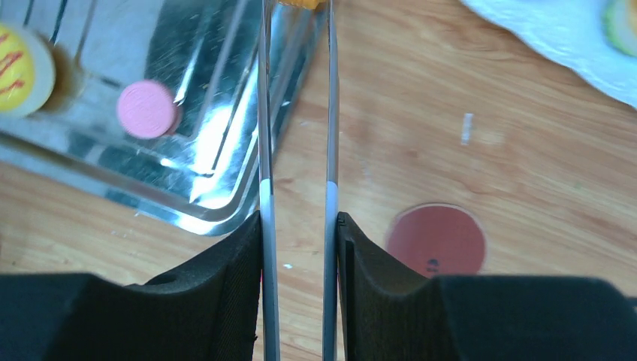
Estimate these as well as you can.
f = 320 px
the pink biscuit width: 4 centimeters.
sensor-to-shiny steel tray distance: 25 centimeters.
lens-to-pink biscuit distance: 25 centimeters.
